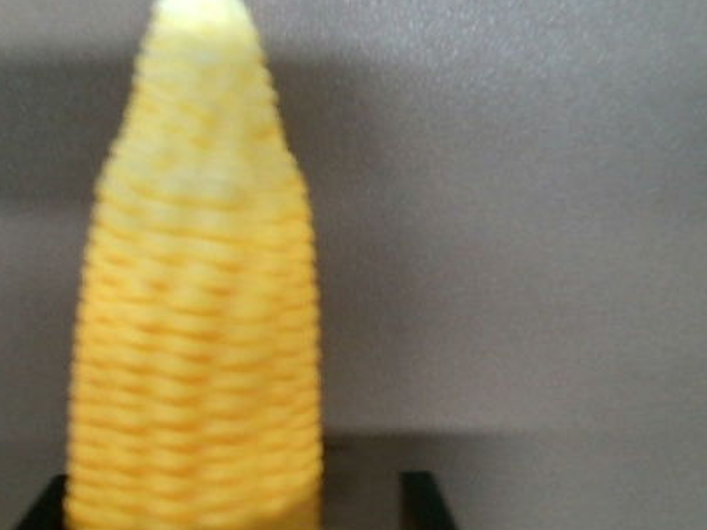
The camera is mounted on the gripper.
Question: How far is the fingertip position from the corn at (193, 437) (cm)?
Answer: 5.4 cm.

